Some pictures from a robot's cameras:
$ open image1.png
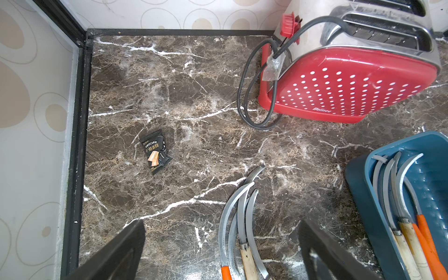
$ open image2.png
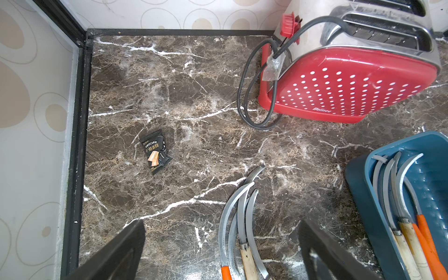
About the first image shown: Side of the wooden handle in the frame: right.
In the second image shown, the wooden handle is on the right.
